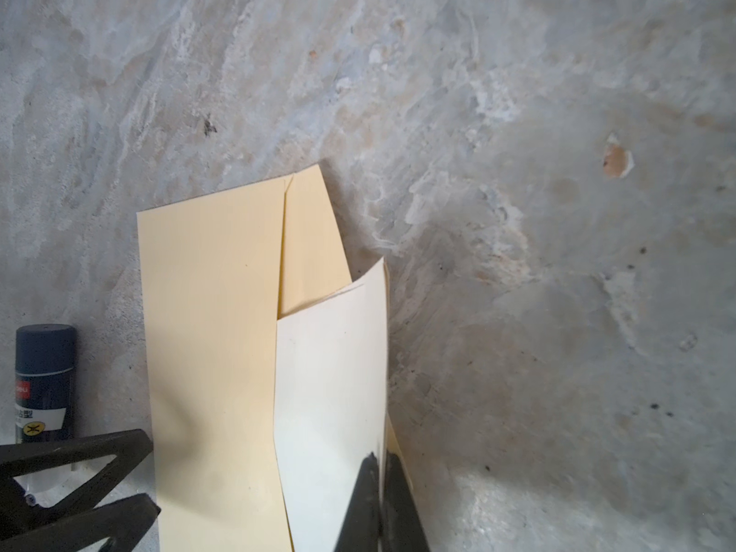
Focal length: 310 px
**If you measured straight from the spot at (81, 227) to the spot at (336, 316) with a ruler, what would you get, in centimeters? No need to be exact. Write numbers in words.**
twenty centimetres

**How far off is the spot at (632, 234) from the dark blue tube @ (43, 377), in centimeters? No need to be exact. Write numbers in words.**
thirty-one centimetres

**distance from camera to the dark blue tube @ (43, 377), in centimeters? No need to be exact. Write numbers in words.**
twenty centimetres

**At what distance from the camera does the spot at (81, 227) appear, in centimeters? No need to be exact. Write numbers in words.**
twenty-one centimetres

**What's the distance to the spot at (336, 316) from the camera position, in centimeters? No need to be exact. Write numbers in words.**
thirteen centimetres

